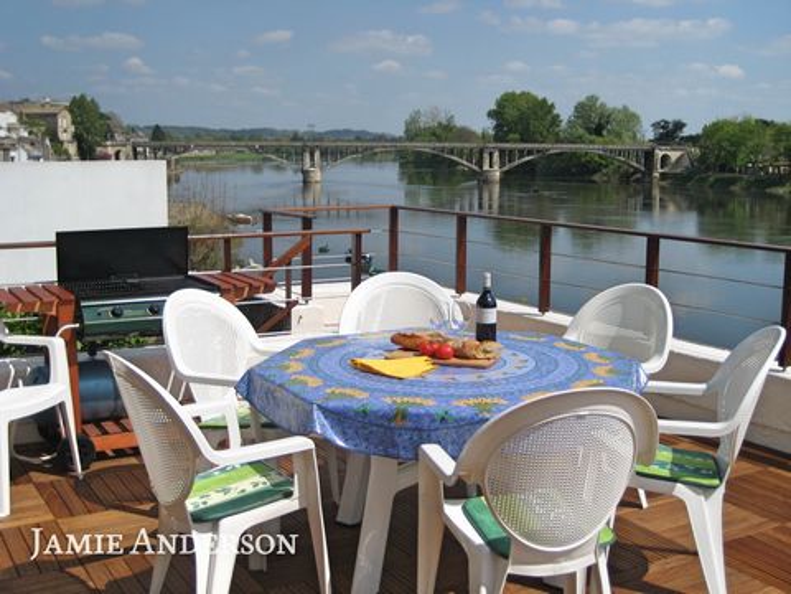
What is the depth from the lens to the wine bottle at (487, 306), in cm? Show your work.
Edge pixels: (486, 271), (486, 341)
True size parallel to the image plane: about 22.3 cm
Apparent size = 341 - 271 = 70 px
Focal length: about 870 px
Distance = focal length * true size / apparent size = 870 * 22.3 / 70 = 277.2 cm
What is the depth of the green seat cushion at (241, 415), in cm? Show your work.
Edge pixels: (202, 426), (273, 424)
True size parallel to the image plane: about 23.8 cm
Apparent size = sqrt((273 - 202)^2 + (426 - 424)^2) = 71 px
Distance = focal length * true size / apparent size = 870 * 23.8 / 71 = 291.6 cm
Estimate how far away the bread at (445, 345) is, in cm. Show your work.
Edge pixels: (391, 336), (496, 355)
True size parallel to the image plane: about 33.1 cm
Apparent size = sqrt((496 - 391)^2 + (355 - 336)^2) = 107 px
Distance = focal length * true size / apparent size = 870 * 33.1 / 107 = 269.1 cm
